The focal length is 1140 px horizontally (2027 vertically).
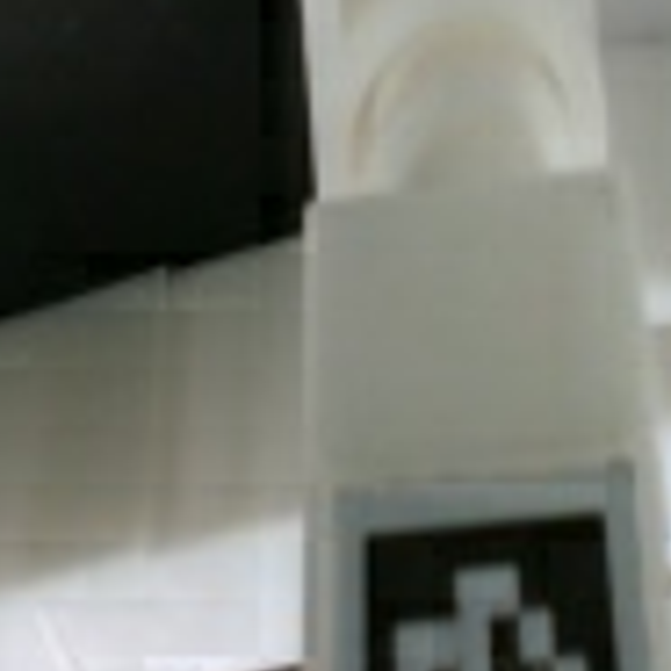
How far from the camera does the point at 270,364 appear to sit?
17.2 centimetres

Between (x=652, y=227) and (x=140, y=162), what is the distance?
7.5 cm

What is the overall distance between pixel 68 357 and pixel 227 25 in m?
0.042

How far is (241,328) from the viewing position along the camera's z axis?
176mm

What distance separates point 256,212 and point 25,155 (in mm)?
34

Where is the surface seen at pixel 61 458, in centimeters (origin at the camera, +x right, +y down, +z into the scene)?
(-4.1, 1.0, 17.5)

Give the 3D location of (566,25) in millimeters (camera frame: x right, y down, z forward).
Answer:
(27, -20, 132)

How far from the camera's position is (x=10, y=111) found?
17.1 centimetres

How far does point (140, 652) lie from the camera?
0.175 meters

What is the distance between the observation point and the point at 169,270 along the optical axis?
0.183 m

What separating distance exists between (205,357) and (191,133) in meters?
0.019

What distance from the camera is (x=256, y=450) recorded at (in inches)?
6.57

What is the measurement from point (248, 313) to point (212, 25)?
0.088ft

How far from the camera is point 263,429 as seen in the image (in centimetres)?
16.8

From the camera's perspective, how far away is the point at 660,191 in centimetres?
15.5

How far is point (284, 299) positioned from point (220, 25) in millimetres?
27

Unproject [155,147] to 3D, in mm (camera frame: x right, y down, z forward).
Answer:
(-27, -16, 173)

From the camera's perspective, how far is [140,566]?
6.56 inches
